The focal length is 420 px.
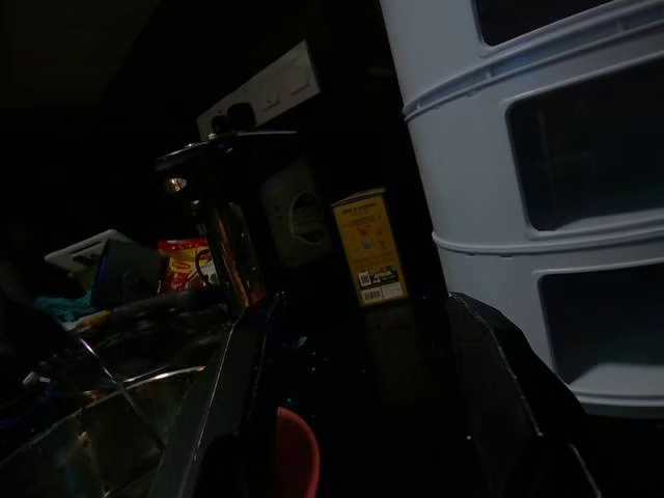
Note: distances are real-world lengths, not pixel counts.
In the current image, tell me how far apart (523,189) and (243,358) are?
208 mm

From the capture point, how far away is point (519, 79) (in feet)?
0.726

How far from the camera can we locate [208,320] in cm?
65.4

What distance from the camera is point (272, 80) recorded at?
2.302ft

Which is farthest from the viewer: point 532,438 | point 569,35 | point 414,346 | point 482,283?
point 414,346

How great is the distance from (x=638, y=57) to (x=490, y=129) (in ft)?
0.233

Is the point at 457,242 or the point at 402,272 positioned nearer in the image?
the point at 457,242

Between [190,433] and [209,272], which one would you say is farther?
[209,272]

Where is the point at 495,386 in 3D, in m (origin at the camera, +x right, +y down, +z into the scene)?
(0.031, 0.028, 0.080)

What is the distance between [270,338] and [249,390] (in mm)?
16

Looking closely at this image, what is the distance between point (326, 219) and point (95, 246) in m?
0.696

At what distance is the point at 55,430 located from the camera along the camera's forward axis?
27.2 cm

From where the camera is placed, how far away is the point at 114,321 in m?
0.681

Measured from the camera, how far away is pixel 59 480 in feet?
0.837

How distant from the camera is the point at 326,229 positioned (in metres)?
0.531

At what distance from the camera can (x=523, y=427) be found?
6.9cm

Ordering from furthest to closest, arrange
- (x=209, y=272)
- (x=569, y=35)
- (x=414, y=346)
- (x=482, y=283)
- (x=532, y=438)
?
(x=209, y=272) > (x=414, y=346) > (x=482, y=283) > (x=569, y=35) > (x=532, y=438)

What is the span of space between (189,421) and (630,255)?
23.3 centimetres

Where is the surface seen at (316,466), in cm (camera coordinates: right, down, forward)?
(-0.8, 13.0, 24.1)

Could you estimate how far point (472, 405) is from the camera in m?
0.089

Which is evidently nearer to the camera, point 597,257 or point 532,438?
point 532,438

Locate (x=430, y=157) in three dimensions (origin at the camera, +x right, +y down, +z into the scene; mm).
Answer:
(69, -57, 292)

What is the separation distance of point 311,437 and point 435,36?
0.257 metres
